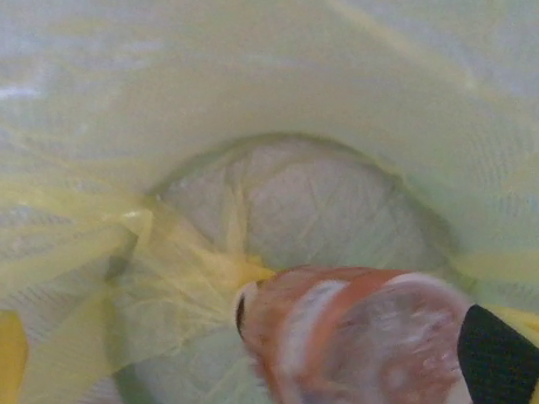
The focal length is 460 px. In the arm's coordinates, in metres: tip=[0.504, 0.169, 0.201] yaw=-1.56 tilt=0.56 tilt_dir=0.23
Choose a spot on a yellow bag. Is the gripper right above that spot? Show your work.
Yellow bag: at (217, 52)
Going straight down, the gripper lands at: (282, 242)
Error right in the image ≈ -0.008 m
Error up in the image ≈ 0.065 m
Image right, in the arm's axes = (cos(yaw), sin(yaw)) = (cos(-1.56), sin(-1.56)) = (0.011, -1.000)
Image up, in the arm's axes = (-sin(yaw), cos(yaw)) = (1.000, 0.011)
Move = error right × image right + error up × image up = -0.008 × (0.011, -1.000) + 0.065 × (1.000, 0.011) = (0.065, 0.009) m
New position = tip + move = (0.504, 0.169) + (0.065, 0.009) = (0.569, 0.178) m
Length of the move = √(0.065² + 0.009²) = 0.066 m
Lined up (within 0.02 m)? 0.066 ≥ 0.02, so no
